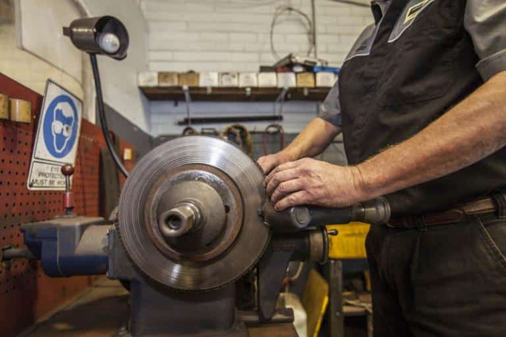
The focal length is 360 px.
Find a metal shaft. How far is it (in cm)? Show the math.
Pixel: (180, 220)
Opposite edges: (160, 230), (199, 210)
Size in the image = sqrt((199 - 160)**2 + (230 - 210)**2) = 44 px
Actual size ~ 7.4 cm
Distance = focal length * actual size / size in the image = 360 * 7.4 / 44 = 60.5 cm
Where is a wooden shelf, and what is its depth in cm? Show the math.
Pixel: (234, 93)
Opposite edges: (141, 91), (326, 95)
Size in the image = sqrt((326 - 141)**2 + (95 - 91)**2) = 185 px
Actual size ~ 113.3 cm
Distance = focal length * actual size / size in the image = 360 * 113.3 / 185 = 220.5 cm
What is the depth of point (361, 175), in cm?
66.7
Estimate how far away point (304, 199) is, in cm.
66.0
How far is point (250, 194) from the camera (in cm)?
70.5
